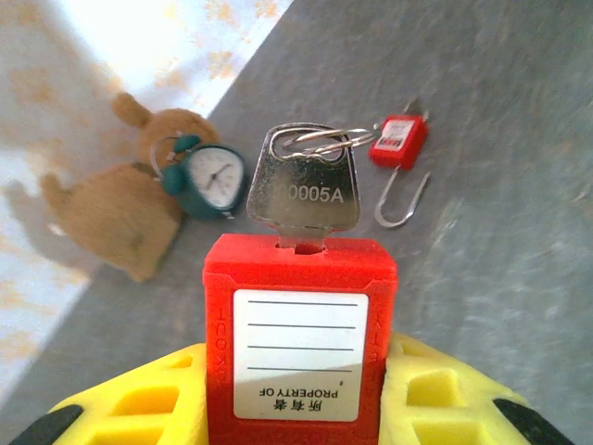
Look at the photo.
* **estimated 3D distance, the red padlock at pixel [297, 334] to the point at [353, 387]:** 1.4 centimetres
* **Euclidean distance the point at [120, 116] to the point at [201, 107]:** 17.5 centimetres
* **point-to-point distance the point at [167, 343]–the point at [377, 216]:** 27.4 centimetres
* **range to the point at [377, 216]:** 32.3 centimetres
* **range delta the point at [201, 107] minus the red padlock at pixel [297, 334]:** 56.7 centimetres
* **the point at [420, 152] → the point at [354, 400] length:** 30.5 centimetres
* **depth margin the point at [420, 152] over the point at [354, 400]:** 26.9 centimetres
* **range to the point at [353, 387]:** 6.7 centimetres
